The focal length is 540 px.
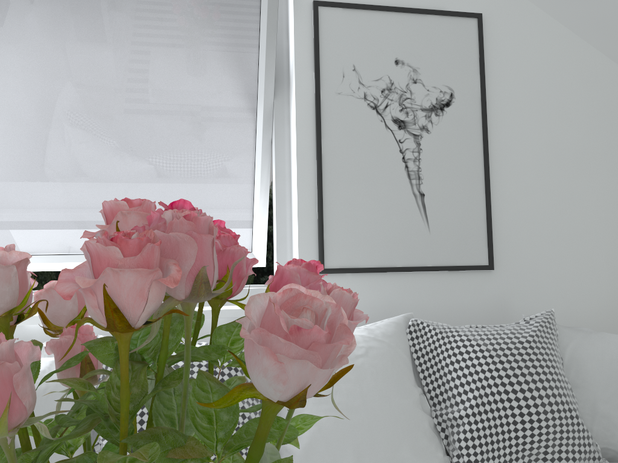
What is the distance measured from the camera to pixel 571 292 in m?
2.23

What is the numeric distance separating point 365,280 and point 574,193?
99 centimetres

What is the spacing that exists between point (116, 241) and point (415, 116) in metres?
1.97

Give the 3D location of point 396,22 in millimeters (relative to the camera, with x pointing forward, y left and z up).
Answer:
(2167, -355, 849)

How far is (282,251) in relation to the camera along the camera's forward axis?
7.06ft

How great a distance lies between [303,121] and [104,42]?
0.81m

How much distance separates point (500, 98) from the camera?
224cm

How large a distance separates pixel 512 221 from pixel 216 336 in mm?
1969

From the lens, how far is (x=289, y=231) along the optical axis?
2165mm

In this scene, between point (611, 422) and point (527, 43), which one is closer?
point (611, 422)

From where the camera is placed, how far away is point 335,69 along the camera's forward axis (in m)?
2.10

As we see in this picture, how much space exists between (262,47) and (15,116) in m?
0.99

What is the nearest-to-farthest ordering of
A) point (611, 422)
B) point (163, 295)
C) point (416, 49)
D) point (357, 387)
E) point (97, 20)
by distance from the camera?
point (163, 295)
point (357, 387)
point (611, 422)
point (97, 20)
point (416, 49)

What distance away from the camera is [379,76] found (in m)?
2.13

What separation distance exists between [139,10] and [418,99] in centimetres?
113

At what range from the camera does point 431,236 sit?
6.97 feet

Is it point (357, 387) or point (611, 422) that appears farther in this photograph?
point (611, 422)

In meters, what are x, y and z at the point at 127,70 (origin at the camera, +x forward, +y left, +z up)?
(2.07, 0.70, 0.62)

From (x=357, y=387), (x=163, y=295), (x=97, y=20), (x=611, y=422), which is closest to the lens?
(x=163, y=295)

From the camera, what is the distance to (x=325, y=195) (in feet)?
6.74

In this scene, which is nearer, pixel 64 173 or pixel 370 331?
pixel 370 331

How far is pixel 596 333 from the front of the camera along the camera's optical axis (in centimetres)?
179

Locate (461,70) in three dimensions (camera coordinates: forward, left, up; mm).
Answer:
(2205, -628, 665)
